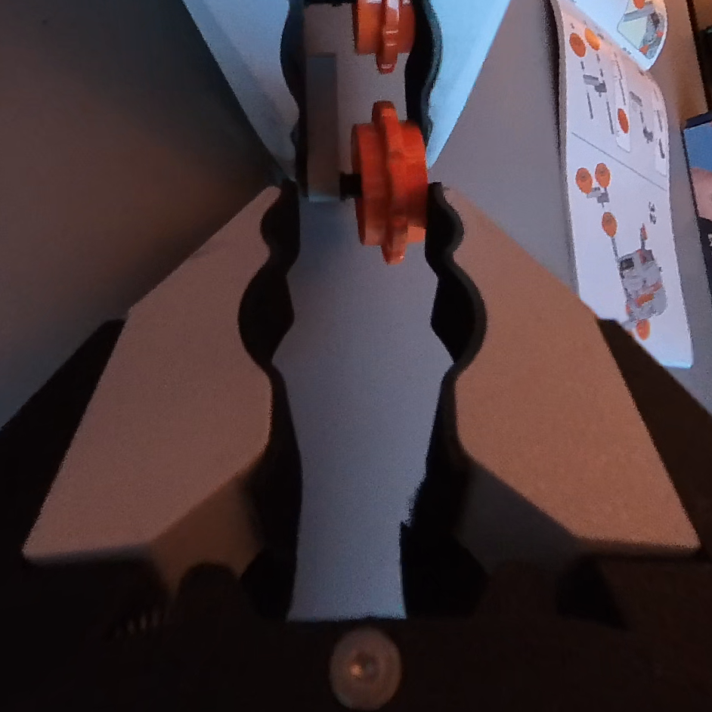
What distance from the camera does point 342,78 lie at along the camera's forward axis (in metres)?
0.171

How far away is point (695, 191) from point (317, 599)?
1.188 feet

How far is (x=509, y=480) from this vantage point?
0.073 m

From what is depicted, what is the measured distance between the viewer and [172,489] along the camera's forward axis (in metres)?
0.073

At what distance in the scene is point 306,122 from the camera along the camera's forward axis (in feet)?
0.435

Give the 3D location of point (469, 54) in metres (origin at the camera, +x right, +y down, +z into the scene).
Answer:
(0.025, -0.066, 0.122)

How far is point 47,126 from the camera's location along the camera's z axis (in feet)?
0.377

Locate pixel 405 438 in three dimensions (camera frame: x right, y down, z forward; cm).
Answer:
(1.4, 2.1, 17.8)

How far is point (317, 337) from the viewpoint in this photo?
6.25 inches

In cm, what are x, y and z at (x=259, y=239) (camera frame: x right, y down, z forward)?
(-1.8, -2.2, 11.0)

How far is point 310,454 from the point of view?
15.5 cm

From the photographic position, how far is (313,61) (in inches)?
5.58

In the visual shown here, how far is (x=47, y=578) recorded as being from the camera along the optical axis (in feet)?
0.219
